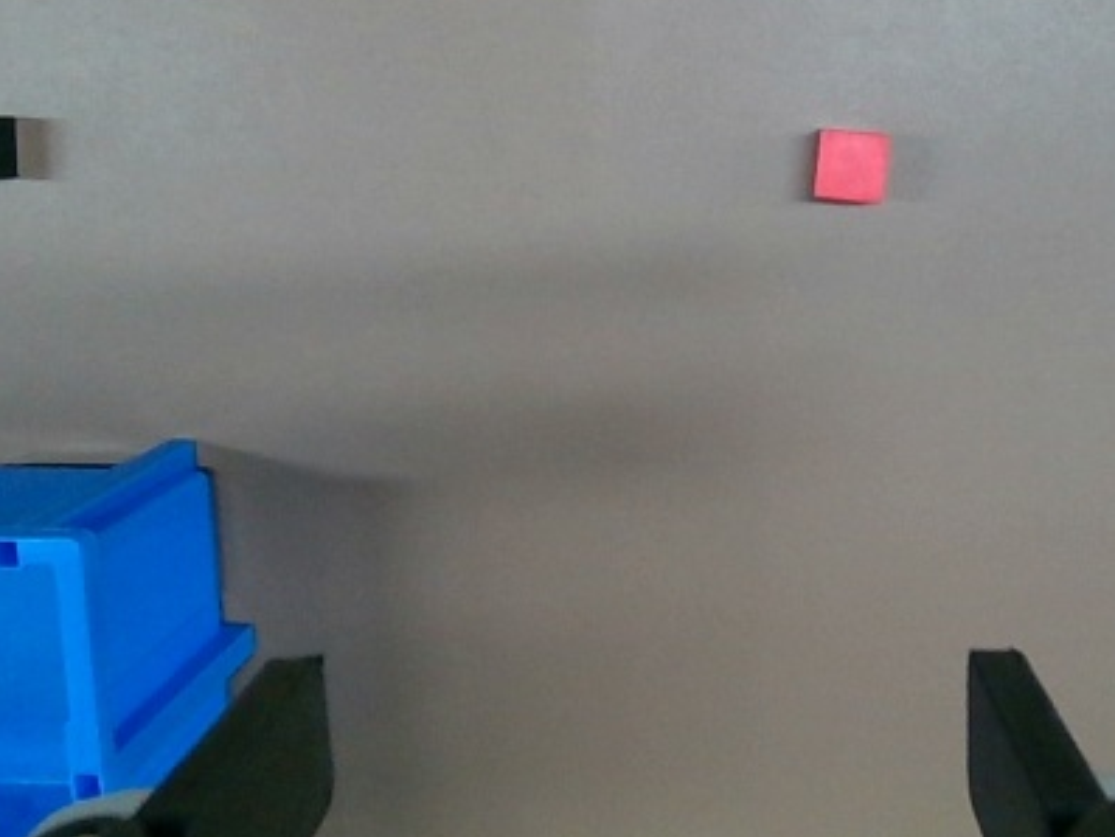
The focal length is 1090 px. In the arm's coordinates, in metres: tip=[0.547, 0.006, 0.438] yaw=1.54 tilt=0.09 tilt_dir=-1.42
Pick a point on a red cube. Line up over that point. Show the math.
Red cube: pixel (855, 161)
Where the gripper would land: (766, 278)
Error right in the image ~ 0.047 m
Error up in the image ~ 0.064 m
Image right, in the arm's axes = (cos(yaw), sin(yaw)) = (cos(1.54), sin(1.54)) = (0.031, 1.000)
Image up, in the arm's axes = (-sin(yaw), cos(yaw)) = (-1.000, 0.031)
Move = error right * image right + error up * image up = 0.047 * (0.031, 1.000) + 0.064 * (-1.000, 0.031) = (-0.063, 0.049) m
Goal = tip + move = (0.547, 0.006) + (-0.063, 0.049) = (0.484, 0.055) m
Distance to move = sqrt((-0.063)**2 + 0.049**2) = 0.080 m
Lined up to begin with (within 0.02 m)? 0.080 >= 0.02, so no
